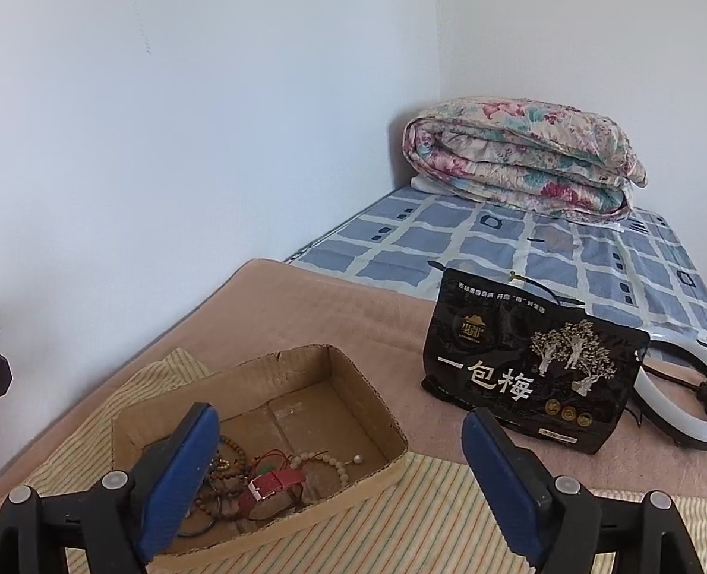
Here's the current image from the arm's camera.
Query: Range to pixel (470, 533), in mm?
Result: 262 millimeters
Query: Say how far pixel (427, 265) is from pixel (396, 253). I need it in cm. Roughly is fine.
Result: 8 centimeters
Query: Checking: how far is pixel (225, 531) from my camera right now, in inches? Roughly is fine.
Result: 10 inches
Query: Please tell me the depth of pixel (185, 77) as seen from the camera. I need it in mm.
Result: 446 millimeters
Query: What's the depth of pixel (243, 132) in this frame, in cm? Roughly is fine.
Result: 59 centimeters
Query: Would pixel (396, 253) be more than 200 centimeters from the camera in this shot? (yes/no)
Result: no
